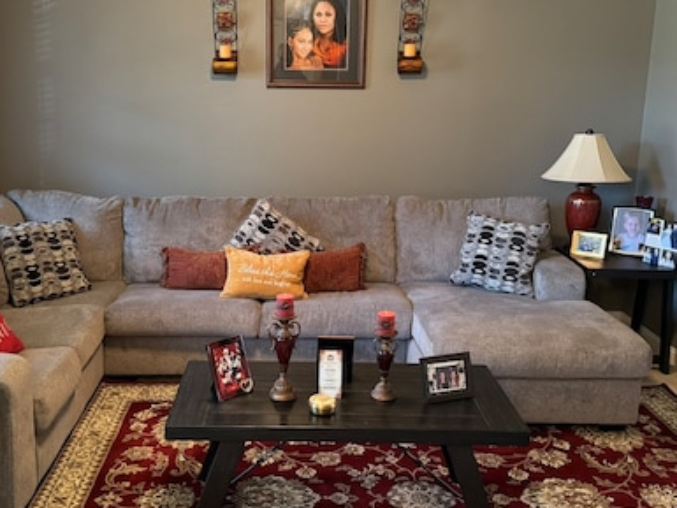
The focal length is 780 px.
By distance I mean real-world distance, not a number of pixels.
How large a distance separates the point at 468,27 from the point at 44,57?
2464 mm

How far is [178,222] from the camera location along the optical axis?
170 inches

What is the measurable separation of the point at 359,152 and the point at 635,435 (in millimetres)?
2174

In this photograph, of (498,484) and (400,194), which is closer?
(498,484)

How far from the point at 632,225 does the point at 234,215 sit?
7.25ft

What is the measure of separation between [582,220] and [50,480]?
3.06 m

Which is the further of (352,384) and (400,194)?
(400,194)

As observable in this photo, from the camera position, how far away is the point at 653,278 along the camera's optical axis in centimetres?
408

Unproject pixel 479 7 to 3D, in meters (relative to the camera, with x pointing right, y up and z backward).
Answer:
(0.81, 1.42, -4.55)

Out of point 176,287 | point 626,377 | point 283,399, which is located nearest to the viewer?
point 283,399

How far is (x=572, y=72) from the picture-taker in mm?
4673

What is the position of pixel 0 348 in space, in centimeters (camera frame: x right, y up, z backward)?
(-131, -37, -299)

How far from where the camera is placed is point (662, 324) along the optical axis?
4.34m

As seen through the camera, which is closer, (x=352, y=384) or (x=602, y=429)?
(x=352, y=384)

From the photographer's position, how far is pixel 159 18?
4454 mm

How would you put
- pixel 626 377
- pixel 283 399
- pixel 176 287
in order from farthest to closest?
pixel 176 287, pixel 626 377, pixel 283 399

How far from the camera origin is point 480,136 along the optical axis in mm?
4713

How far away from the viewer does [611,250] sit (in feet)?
14.6

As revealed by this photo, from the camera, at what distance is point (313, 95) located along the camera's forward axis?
15.1ft

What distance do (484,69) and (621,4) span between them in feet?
2.86

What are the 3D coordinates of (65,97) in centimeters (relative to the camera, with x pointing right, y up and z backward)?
(-160, 92, -452)

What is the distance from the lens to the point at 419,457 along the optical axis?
10.6 feet

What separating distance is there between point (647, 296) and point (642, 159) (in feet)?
2.70
